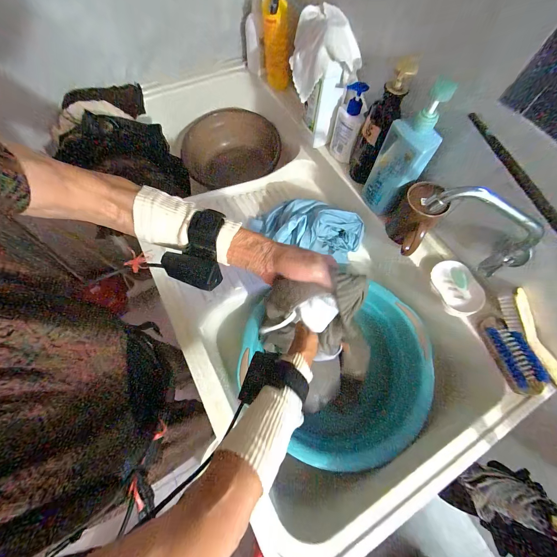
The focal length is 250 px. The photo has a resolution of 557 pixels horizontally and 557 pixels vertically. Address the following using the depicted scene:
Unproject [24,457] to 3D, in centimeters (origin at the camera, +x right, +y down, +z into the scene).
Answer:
(-18.0, 12.6, 17.5)

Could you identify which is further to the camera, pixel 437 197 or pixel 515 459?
pixel 515 459

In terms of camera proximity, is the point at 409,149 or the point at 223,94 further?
the point at 223,94

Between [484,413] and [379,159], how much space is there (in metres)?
0.516

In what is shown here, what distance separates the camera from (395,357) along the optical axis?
1.803ft

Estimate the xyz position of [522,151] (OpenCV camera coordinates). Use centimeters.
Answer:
(35.8, -18.6, 36.2)

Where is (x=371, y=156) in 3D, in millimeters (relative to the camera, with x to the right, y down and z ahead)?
(207, -271, 548)

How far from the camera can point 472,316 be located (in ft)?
1.610

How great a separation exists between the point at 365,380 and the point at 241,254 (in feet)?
1.420

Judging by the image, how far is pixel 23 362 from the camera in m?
0.193

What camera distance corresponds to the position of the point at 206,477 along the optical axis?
0.227m

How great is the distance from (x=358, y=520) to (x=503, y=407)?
31.2 centimetres

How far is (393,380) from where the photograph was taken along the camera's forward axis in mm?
530

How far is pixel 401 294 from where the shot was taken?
1.960 ft

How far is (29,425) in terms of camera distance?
0.186 meters

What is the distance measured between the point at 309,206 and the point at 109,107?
0.608 m

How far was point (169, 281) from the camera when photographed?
52.0cm

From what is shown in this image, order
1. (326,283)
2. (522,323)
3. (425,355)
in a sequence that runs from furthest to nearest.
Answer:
(425,355) → (522,323) → (326,283)

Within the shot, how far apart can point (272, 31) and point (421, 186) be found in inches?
21.85

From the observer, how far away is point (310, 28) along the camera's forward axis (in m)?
0.521

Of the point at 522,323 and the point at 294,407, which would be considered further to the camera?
the point at 522,323

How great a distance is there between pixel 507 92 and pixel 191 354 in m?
0.639

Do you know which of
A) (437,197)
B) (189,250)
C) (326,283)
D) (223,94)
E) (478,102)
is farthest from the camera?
(223,94)
